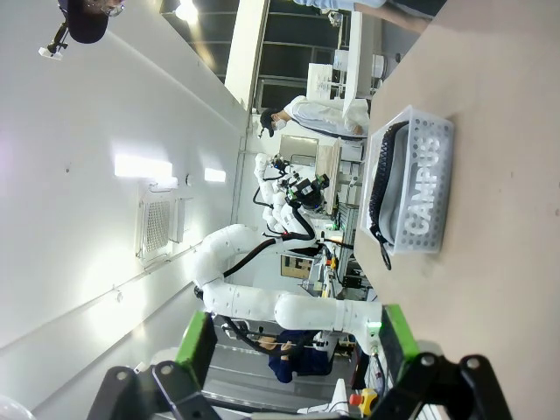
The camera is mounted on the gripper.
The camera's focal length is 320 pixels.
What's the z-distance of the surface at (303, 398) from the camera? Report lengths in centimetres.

329.4

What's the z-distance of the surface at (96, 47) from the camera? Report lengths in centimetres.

182.0

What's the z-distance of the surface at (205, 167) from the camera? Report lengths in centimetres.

439.4

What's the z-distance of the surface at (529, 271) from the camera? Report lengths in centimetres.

21.3

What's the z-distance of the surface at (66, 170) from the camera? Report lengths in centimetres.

179.2

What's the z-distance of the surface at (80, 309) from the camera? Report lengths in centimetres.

198.8

